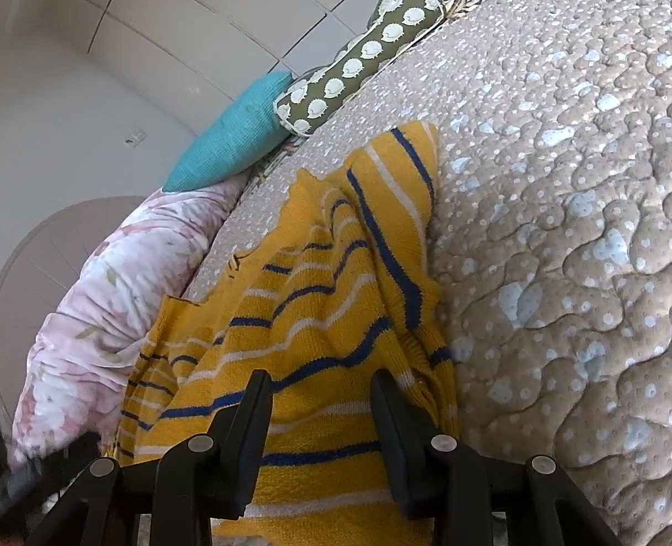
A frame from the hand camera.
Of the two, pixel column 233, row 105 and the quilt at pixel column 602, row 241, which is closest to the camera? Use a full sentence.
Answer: In this photo, of pixel column 233, row 105 and the quilt at pixel column 602, row 241, the one closer to the camera is the quilt at pixel column 602, row 241.
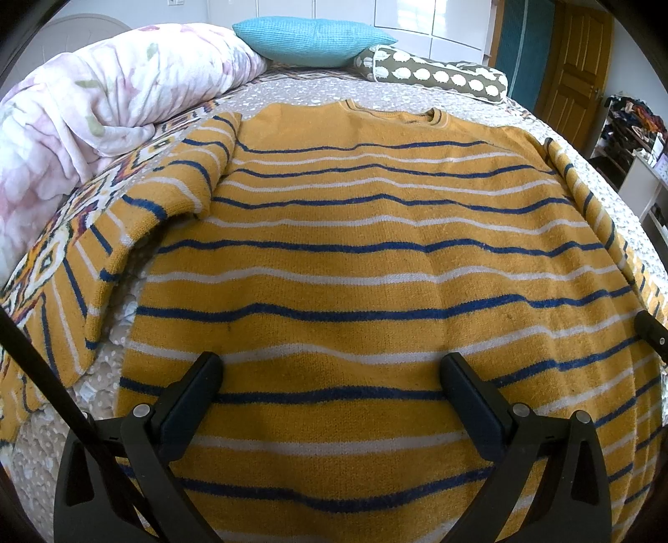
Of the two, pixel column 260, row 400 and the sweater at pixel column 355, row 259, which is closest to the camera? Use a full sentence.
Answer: In this photo, of pixel column 260, row 400 and the sweater at pixel column 355, row 259, the one closer to the camera is pixel column 260, row 400.
